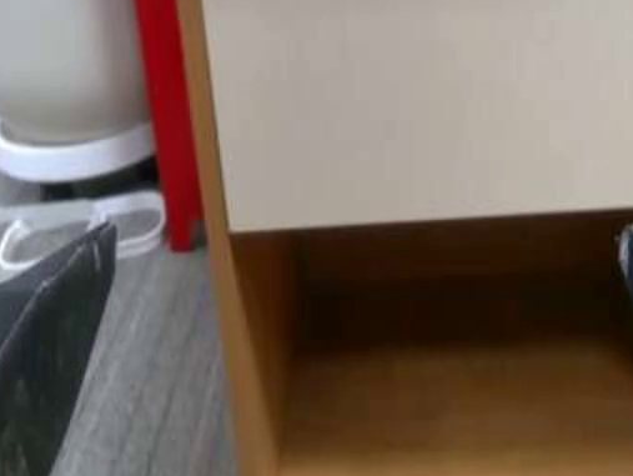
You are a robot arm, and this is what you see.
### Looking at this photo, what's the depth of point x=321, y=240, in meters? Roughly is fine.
0.67 meters.

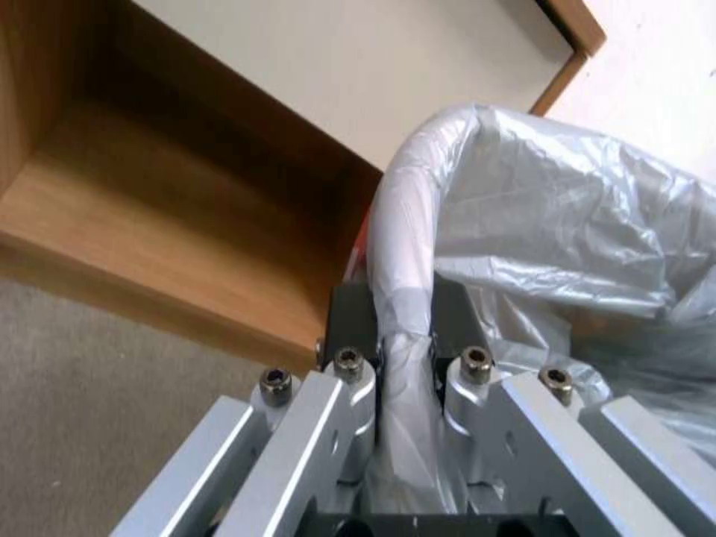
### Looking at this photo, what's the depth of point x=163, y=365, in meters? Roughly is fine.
0.41 meters.

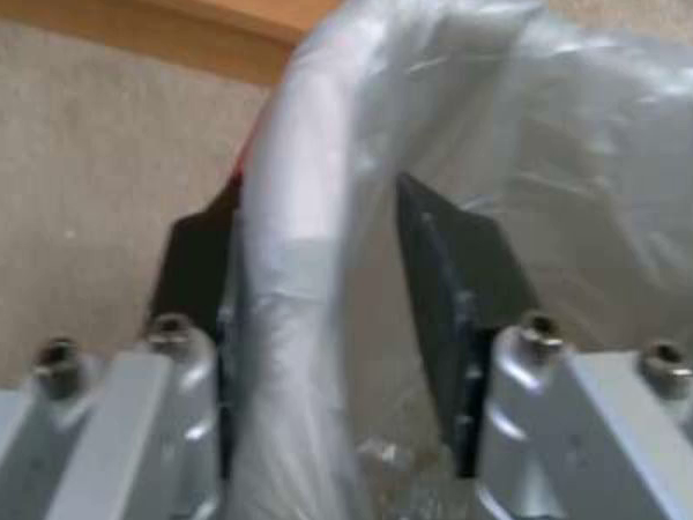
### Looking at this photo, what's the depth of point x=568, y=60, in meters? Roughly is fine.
0.14 meters.

